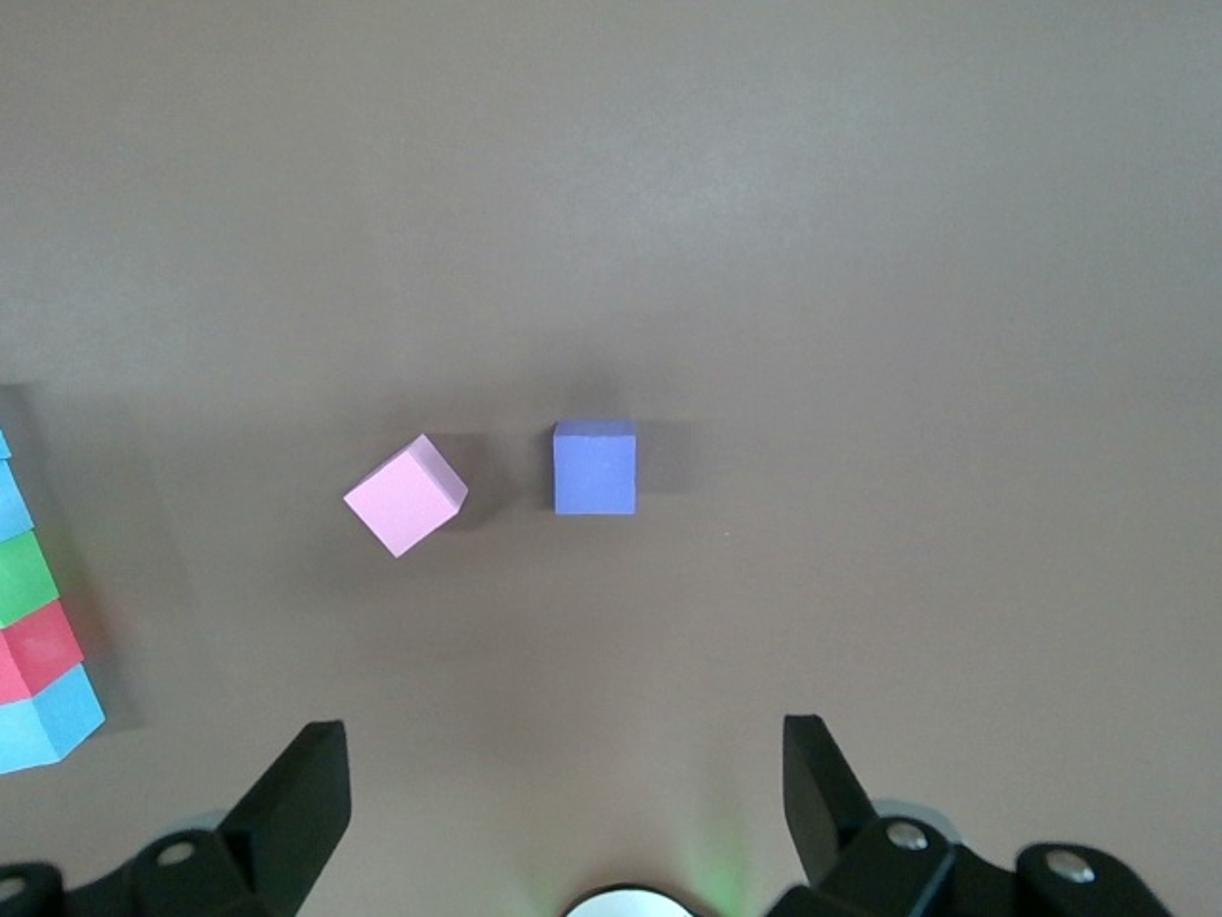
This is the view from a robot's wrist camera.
- How far should the jaws open to grab the light blue block at x=592, y=449 in centimeters? Roughly is fine. Answer in JSON.
- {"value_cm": 6}
- Determine whether the pink block at x=413, y=495 is narrower than 3.7 centimeters. Answer in JSON.
- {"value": false}
- Compute the norm of the vector from the light blue block at x=592, y=449 to the pink block at x=413, y=495. [centimeters] Roughly is fine. Answer in JSON.
- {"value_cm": 14}
